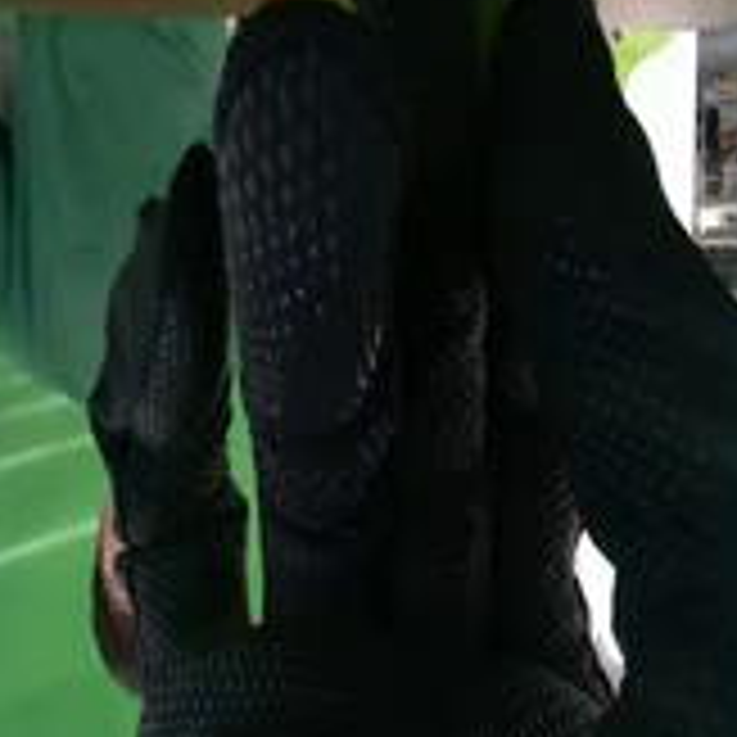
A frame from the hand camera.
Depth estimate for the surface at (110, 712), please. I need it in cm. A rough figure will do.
roughly 115 centimeters
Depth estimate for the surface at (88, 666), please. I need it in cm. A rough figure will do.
roughly 112 centimeters
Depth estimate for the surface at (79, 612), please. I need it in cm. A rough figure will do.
roughly 110 centimeters
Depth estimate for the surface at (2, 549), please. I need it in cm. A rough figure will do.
roughly 103 centimeters
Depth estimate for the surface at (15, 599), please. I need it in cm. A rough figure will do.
roughly 105 centimeters
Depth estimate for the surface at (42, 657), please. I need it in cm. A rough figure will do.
roughly 108 centimeters
